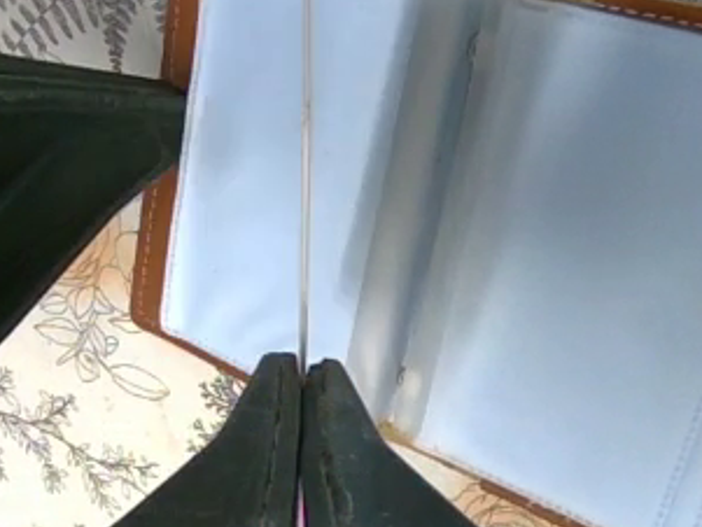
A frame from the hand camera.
<question>How far is the surface at [304, 173] from me, looking through this camera? (Unit: millimetres)</question>
<answer>It's about 208 mm away.</answer>
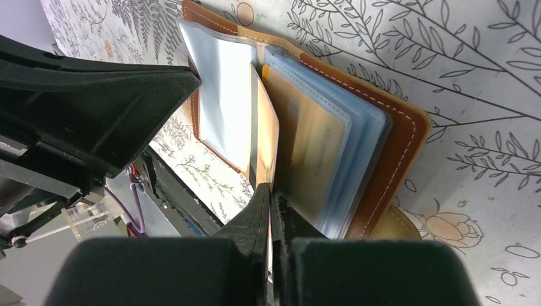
<question>How far is the surface at [397, 185] from me, looking through this camera? (Unit: millimetres)</question>
<answer>It's about 109 mm away.</answer>
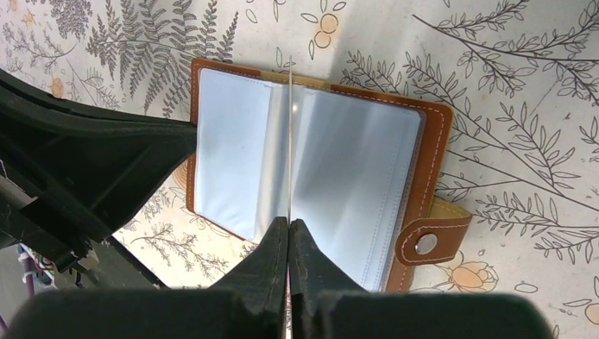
<question>How far is the surface at [597, 62] from me, looking through this camera? (Unit: millimetres)</question>
<answer>It's about 134 mm away.</answer>
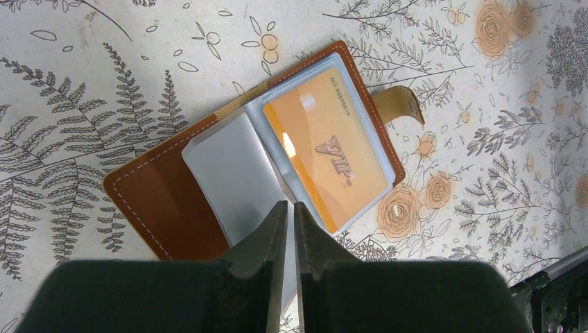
<question>How far is the surface at [173, 47] from me, looking through this camera? (Unit: millimetres)</question>
<answer>It's about 150 mm away.</answer>
